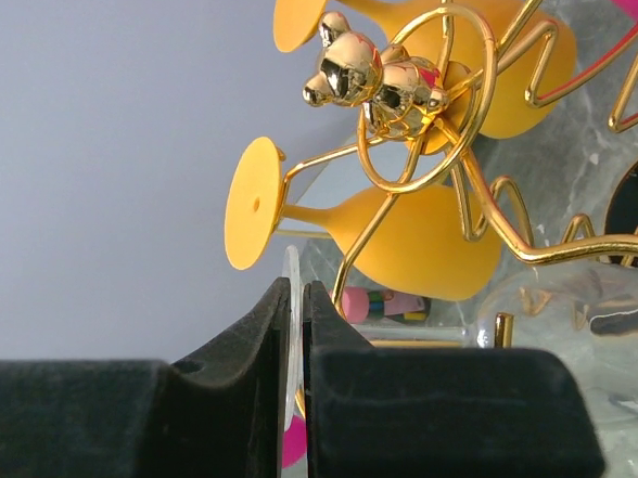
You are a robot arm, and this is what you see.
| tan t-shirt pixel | no tan t-shirt visible |
| gold rack pixel | (438, 102) |
| nearest pick (the surface at (182, 313), the surface at (138, 185)) | the surface at (138, 185) |
| farther from viewpoint the surface at (470, 229) vs the surface at (357, 343) | the surface at (470, 229) |
